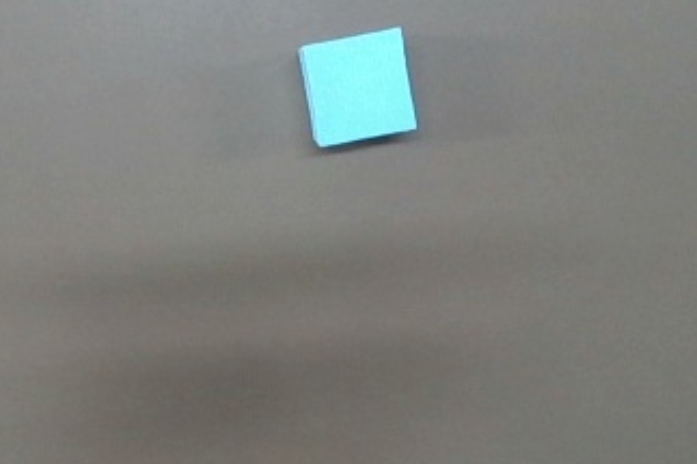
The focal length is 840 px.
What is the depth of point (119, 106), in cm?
55.3
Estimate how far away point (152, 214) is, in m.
0.564
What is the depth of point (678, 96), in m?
0.534
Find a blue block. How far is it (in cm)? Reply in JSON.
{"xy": [352, 76], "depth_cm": 52.7}
